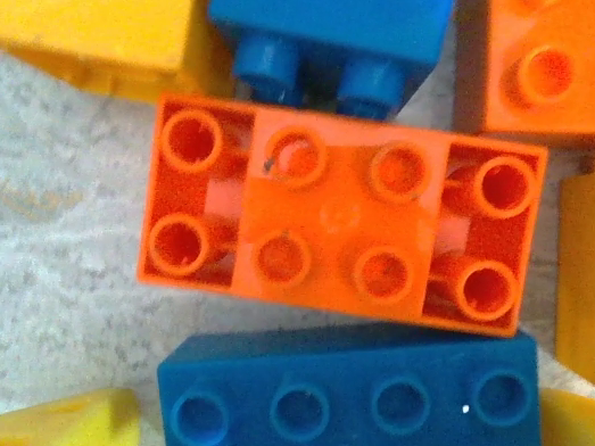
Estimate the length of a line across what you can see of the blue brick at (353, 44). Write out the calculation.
Actual size ≈ 2.9 cm
Edge pixels: (236, 44), (441, 44)
Size in pixels = 441 - 236 = 205 px
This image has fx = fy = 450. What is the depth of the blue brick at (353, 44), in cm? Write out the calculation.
Distance = focal length · actual size / size in pixels = 450 · 2.9 / 205 = 6.4 cm
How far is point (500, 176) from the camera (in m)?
0.073
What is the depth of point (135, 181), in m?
0.091
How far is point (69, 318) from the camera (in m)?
0.093
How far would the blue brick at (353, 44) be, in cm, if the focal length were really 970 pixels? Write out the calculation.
Distance = focal length · actual size / size in pixels = 970 · 2.9 / 205 = 13.7 cm
